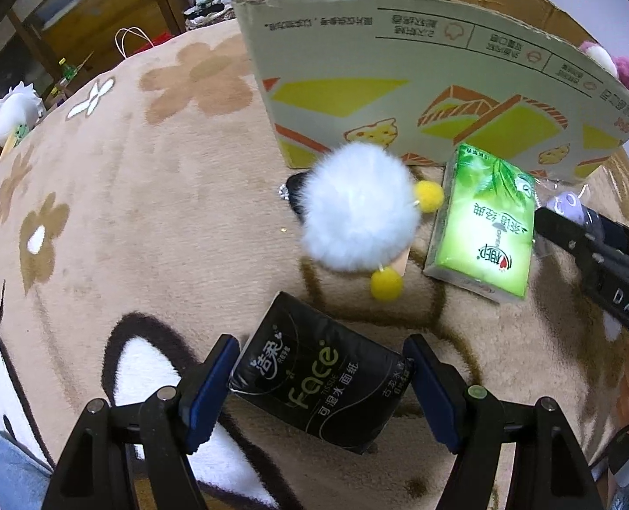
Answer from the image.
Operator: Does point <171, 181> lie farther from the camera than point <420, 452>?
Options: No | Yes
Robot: Yes
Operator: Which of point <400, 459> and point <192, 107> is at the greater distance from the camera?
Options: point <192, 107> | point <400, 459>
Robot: point <192, 107>
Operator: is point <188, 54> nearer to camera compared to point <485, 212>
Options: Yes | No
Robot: No
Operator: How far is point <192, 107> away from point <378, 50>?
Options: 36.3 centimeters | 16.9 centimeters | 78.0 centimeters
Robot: 16.9 centimeters
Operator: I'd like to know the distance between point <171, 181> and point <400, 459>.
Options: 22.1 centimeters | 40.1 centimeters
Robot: 22.1 centimeters
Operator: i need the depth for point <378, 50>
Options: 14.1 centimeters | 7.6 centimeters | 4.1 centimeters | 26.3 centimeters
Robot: 7.6 centimeters
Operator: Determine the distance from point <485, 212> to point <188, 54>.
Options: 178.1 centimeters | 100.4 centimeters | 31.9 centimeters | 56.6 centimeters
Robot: 31.9 centimeters
